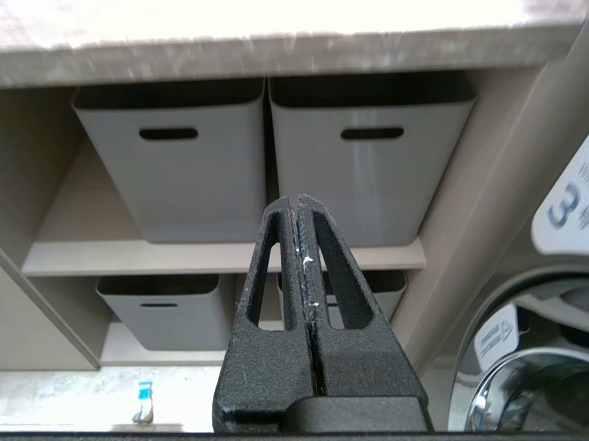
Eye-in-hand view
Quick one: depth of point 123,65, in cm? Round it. 35 cm or so.
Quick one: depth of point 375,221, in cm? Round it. 66 cm or so.
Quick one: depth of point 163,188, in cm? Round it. 60 cm or so.
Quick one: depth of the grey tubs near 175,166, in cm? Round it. 56 cm or so.
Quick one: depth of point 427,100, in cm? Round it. 49 cm or so.
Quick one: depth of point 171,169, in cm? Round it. 56 cm or so.
